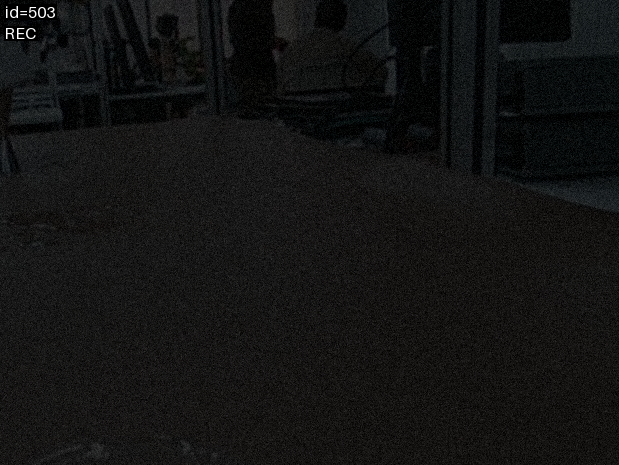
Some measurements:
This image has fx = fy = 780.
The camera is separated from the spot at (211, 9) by 181.7 centimetres.
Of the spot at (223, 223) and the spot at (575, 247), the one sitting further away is the spot at (223, 223).
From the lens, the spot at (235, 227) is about 63.9 centimetres away.
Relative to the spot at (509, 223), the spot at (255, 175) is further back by 32.0 centimetres.
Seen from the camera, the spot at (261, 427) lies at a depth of 28.8 centimetres.
